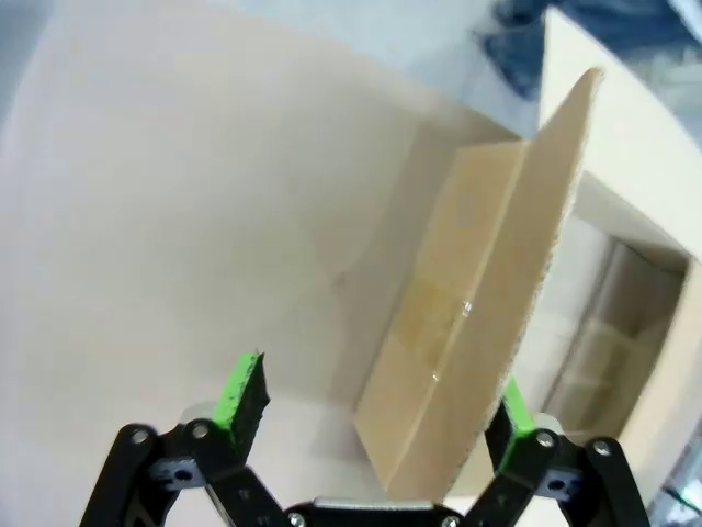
1. How far is point column 609, row 68 from me, looking through this camera?
about 229 mm
2. Estimate the true distance between point column 125, row 383 and point column 609, row 68.
about 463 mm
3. Which is farther out, point column 353, row 98 or point column 462, row 333?
point column 353, row 98
4. Let me check the distance from point column 430, row 287 to point column 274, row 257.
about 119 mm
5. Find the depth of point column 348, row 494.
about 368 mm
